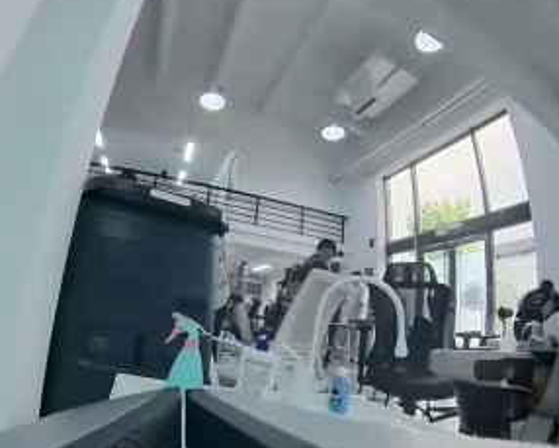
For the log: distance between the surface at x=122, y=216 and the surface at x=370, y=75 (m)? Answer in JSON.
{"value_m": 5.7}
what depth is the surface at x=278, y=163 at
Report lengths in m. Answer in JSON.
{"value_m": 7.1}
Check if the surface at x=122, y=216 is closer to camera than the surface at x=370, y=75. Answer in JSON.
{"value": true}
